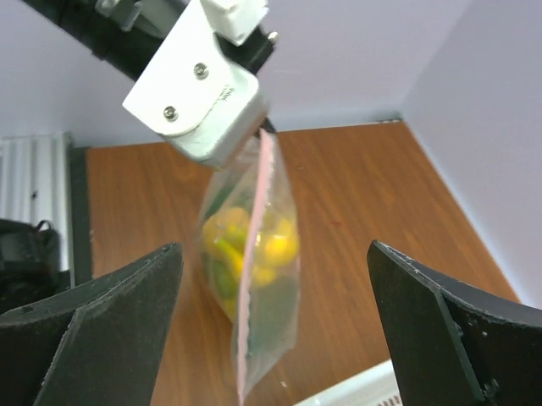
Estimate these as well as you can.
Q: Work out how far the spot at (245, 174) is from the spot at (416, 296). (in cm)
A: 25.9cm
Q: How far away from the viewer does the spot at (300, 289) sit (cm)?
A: 53.1cm
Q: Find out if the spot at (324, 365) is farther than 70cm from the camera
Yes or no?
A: no
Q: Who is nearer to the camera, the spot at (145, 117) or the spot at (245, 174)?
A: the spot at (145, 117)
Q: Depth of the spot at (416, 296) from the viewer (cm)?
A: 9.8cm
